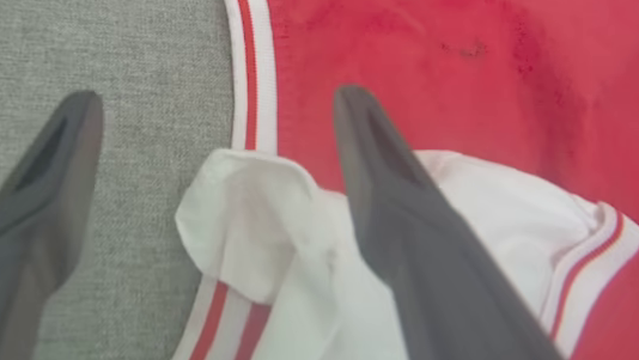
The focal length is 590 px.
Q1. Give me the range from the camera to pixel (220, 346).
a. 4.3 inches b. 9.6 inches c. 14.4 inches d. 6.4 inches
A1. d

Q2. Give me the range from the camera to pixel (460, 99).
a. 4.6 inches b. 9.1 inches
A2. b

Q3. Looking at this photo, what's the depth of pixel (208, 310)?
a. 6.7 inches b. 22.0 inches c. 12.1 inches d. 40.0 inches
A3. a

